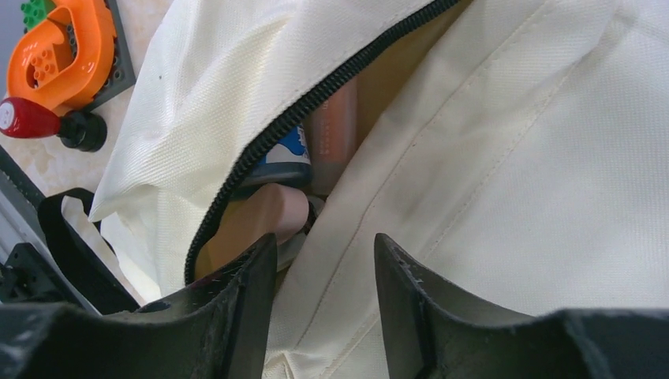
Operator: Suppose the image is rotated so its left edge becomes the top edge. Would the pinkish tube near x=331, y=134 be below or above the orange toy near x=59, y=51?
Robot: below
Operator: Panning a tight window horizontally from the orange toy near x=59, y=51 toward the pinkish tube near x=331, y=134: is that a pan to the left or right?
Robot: right
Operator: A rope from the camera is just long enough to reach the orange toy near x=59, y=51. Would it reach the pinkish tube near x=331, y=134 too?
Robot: yes
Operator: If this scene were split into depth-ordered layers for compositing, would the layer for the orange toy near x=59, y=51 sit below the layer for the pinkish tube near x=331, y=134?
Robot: yes
